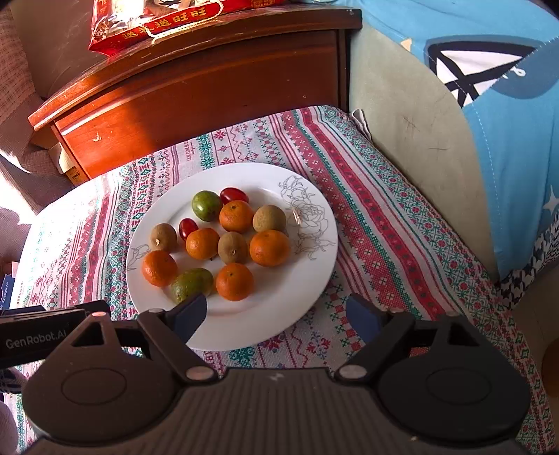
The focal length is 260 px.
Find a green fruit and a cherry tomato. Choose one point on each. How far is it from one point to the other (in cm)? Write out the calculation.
Green fruit: at (206, 203), depth ~ 24.3 cm
Cherry tomato: at (227, 195), depth ~ 25.3 cm
Offset in the image plane ~ 2.1 cm
Depth offset = 25.3 - 24.3 = 1.0 cm
Straight-line distance = sqrt(offset in the image plane**2 + depth offset**2) = sqrt(2.1**2 + 1.0**2) = 2.3 cm
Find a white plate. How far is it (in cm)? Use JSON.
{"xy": [288, 289], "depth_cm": 20.3}
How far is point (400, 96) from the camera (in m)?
0.233
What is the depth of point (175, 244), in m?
0.237
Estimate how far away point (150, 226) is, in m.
0.257
